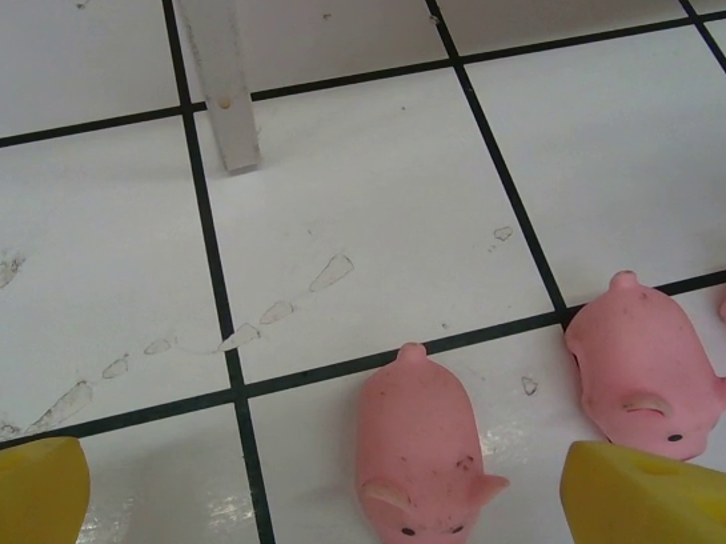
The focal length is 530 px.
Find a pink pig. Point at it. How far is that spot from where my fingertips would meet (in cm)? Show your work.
Where the fingertips would meet: at (325, 465), depth ≈ 9.4 cm
Pink pig: at (424, 487), depth ≈ 11.7 cm
Forward = object depth − fingertip depth = 11.7 − 9.4 = 2.3 cm
Right of the fingertips ≈ 2.3 cm
Down from the fingertips ≈ 1.4 cm
Distance = √(forward² + right² + down²) = √(2.3² + 2.3² + 1.4²) = 3.5 cm
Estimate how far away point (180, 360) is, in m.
0.152
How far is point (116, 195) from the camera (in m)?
0.171
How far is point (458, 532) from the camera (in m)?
0.119
